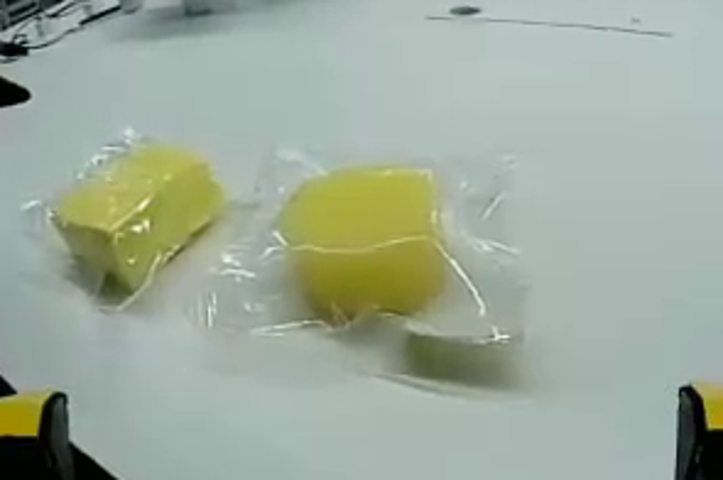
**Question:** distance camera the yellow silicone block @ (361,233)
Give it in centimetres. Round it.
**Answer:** 22

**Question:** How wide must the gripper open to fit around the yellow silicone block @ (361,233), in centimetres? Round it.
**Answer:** 6

